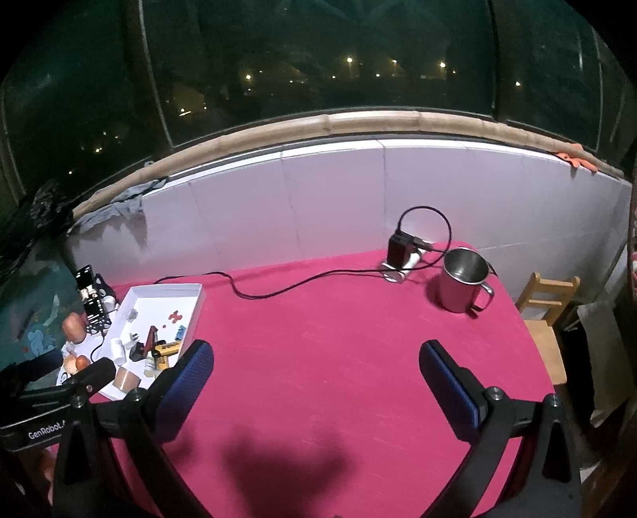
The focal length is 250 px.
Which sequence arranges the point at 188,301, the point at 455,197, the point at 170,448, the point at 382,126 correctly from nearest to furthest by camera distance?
the point at 170,448 < the point at 382,126 < the point at 455,197 < the point at 188,301

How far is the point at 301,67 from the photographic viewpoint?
1.289 feet

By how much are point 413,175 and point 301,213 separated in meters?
0.245

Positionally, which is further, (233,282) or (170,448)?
(233,282)

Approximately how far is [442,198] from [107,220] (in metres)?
0.824

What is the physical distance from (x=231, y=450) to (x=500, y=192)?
0.785 meters

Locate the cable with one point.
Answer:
(277,293)

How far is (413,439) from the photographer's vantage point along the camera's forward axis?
27.6 cm

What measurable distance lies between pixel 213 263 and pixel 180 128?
0.350 metres

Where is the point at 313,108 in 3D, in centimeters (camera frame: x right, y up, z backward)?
(-0.5, 35.2, -45.6)

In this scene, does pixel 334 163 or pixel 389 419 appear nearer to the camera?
pixel 389 419

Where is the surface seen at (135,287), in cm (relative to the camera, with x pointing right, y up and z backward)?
(-49.2, -5.2, -53.3)

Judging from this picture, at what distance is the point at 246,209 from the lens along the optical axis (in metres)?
0.486

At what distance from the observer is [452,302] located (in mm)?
396

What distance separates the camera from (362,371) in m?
0.371

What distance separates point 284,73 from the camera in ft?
1.306

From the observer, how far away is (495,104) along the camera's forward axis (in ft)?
1.346

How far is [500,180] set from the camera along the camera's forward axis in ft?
1.464
